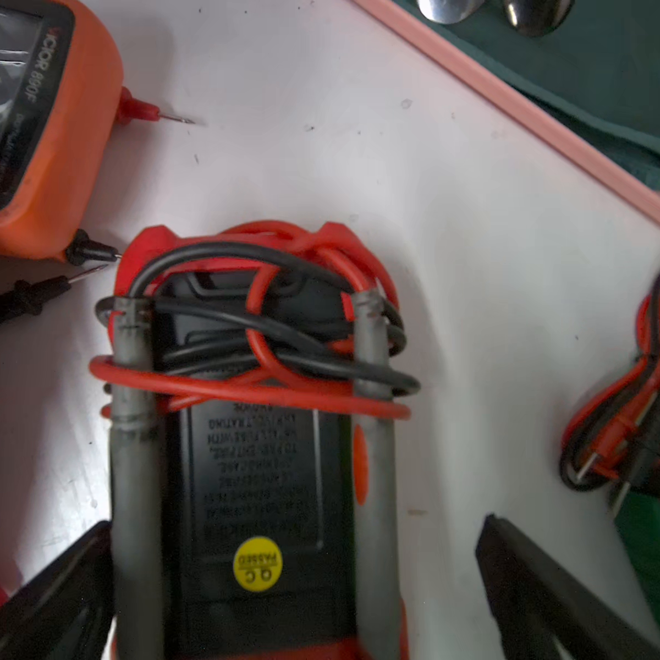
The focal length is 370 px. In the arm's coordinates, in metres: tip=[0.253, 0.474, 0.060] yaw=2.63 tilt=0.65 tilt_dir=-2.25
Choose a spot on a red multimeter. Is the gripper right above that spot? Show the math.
Red multimeter: pixel (256, 457)
Going straight down, the gripper lands at: (300, 538)
Gap right in the picture: about -0.012 m
Gap up in the picture: about 0.019 m
Picture right, in the arm's axes = (cos(yaw), sin(yaw)) = (cos(2.63), sin(2.63)) = (-0.872, 0.490)
Picture up, in the arm's axes = (-sin(yaw), cos(yaw)) = (-0.490, -0.872)
Move = gap right * picture right + gap up * picture up = -0.012 * (-0.872, 0.490) + 0.019 * (-0.490, -0.872) = (0.001, -0.022) m
New position = tip + move = (0.253, 0.474) + (0.001, -0.022) = (0.254, 0.452) m
Distance to move = sqrt(0.001^2 + (-0.022)^2) = 0.022 m
Lined up (within 0.02 m)? 0.022 >= 0.02, so no
